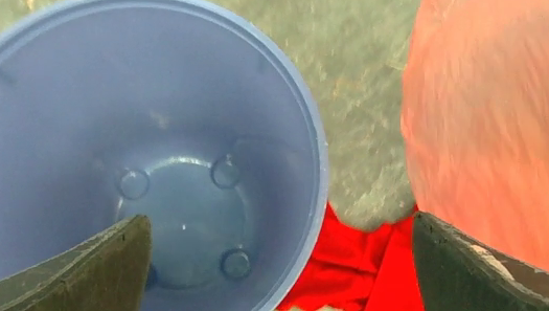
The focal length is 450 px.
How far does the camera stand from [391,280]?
1.651 feet

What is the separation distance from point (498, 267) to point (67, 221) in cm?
38.0

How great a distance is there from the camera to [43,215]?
36.1 cm

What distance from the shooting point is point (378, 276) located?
1.650 feet

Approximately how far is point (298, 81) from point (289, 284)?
0.129 m

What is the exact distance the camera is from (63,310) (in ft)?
0.296

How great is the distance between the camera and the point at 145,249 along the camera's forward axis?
14.3 centimetres

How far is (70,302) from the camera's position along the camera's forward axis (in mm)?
93

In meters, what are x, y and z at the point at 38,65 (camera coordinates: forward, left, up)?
(0.321, 0.165, 0.063)

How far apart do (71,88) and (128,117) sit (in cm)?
7.9

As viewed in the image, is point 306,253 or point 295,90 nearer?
point 306,253

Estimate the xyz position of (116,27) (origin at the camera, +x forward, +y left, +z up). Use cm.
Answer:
(32.7, 11.2, 9.1)

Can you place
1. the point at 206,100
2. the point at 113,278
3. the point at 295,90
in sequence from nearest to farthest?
the point at 113,278
the point at 295,90
the point at 206,100

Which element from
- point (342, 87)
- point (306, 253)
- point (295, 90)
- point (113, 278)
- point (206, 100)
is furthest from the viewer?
point (342, 87)

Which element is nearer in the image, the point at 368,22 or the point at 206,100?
the point at 206,100

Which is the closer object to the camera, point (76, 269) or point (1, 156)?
point (76, 269)

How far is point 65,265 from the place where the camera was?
99mm

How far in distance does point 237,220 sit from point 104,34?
276mm

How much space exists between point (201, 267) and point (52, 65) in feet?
0.928

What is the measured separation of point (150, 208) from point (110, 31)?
0.258 m

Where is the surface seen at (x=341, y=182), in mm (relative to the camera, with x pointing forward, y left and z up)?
(564, -84, -34)

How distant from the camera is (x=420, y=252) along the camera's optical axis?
137 mm

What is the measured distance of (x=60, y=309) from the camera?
0.292ft
